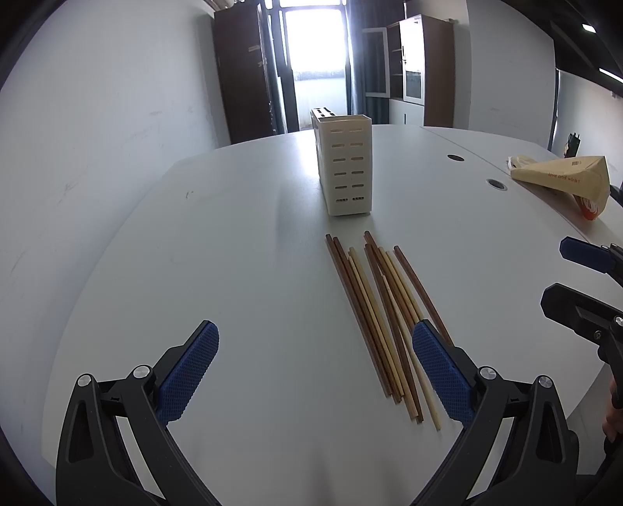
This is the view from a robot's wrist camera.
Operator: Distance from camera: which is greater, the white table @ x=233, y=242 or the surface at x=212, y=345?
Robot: The white table @ x=233, y=242 sits farther back.
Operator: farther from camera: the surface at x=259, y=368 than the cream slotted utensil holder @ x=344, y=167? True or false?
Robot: false
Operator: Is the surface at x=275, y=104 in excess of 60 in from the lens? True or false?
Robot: true
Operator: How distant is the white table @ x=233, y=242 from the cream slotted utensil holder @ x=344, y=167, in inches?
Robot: Roughly 7.8 in in a straight line.
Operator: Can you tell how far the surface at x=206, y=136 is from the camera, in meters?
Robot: 1.394 m.
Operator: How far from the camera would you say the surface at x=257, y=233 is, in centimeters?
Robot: I'd say 35.7 cm.
